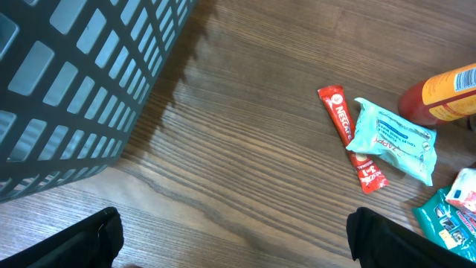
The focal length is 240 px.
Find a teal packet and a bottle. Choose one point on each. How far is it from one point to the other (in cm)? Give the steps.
Teal packet: at (389, 137), depth ≈ 30.3 cm
Bottle: at (439, 100), depth ≈ 28.3 cm
Gap across the image ≈ 6.5 cm
Depth gap = 30.3 − 28.3 = 2.0 cm
Total distance = √(gap across the image² + depth gap²) = √(6.5² + 2.0²) = 6.8 cm
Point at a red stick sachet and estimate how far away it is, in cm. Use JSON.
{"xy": [372, 178], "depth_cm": 31.7}
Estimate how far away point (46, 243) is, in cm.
6.4
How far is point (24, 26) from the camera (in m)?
0.110
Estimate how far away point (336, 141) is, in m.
0.333
